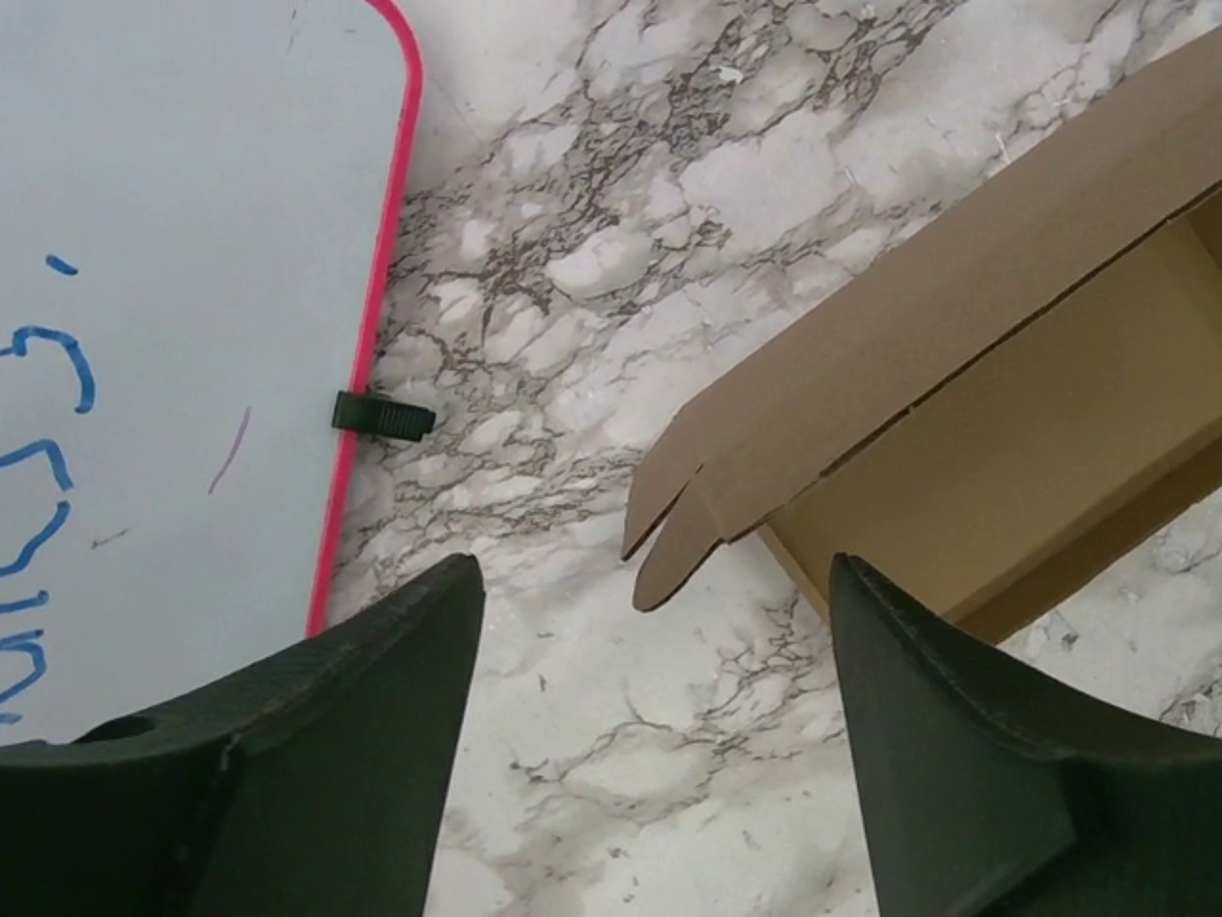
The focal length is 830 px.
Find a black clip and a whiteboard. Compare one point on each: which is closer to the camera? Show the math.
Black clip: pixel (373, 415), depth ~ 28.3 cm
Whiteboard: pixel (142, 151), depth ~ 22.7 cm
Compare the depths: 22.7 < 28.3
Closer to the camera: whiteboard
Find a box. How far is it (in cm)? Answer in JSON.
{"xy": [1064, 362], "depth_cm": 30.9}
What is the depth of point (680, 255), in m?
0.310
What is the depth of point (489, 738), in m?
0.327
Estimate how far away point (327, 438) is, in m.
0.284
